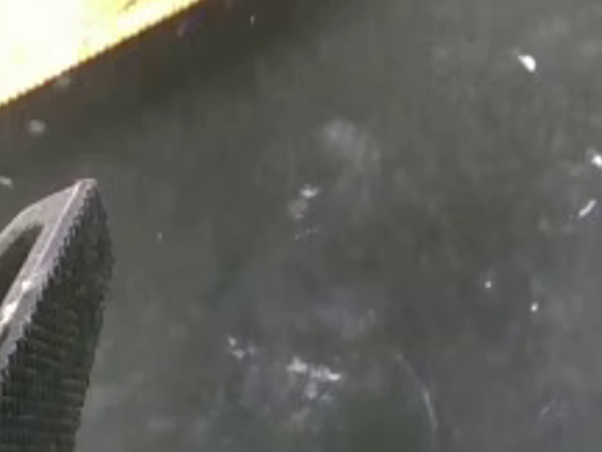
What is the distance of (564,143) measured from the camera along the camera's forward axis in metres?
0.261

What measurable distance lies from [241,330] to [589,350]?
0.095 m

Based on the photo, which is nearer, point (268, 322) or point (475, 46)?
point (268, 322)

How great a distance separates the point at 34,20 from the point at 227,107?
0.182 feet

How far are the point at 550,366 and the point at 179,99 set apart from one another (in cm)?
12.8

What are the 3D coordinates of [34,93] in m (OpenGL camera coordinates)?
(-0.075, 0.038, -0.262)

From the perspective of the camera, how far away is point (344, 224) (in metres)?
0.249

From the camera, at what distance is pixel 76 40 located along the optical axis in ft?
0.837

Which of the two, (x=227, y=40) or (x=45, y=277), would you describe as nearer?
(x=45, y=277)

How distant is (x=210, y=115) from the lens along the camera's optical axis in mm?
258

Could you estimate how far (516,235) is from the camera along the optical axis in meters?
0.252

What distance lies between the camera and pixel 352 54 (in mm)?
267

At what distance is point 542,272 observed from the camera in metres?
0.250

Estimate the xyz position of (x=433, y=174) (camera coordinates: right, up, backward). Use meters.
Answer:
(0.038, 0.015, -0.256)

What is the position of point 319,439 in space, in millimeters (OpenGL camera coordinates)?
(5, -55, -234)

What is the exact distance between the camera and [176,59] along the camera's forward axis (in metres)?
0.265

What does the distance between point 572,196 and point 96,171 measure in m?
0.135

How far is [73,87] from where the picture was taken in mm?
262

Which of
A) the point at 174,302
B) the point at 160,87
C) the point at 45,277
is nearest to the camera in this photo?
the point at 45,277

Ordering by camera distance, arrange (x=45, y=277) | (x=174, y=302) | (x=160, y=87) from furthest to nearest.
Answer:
(x=160, y=87)
(x=174, y=302)
(x=45, y=277)

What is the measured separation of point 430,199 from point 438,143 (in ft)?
0.057

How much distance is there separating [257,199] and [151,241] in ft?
0.100
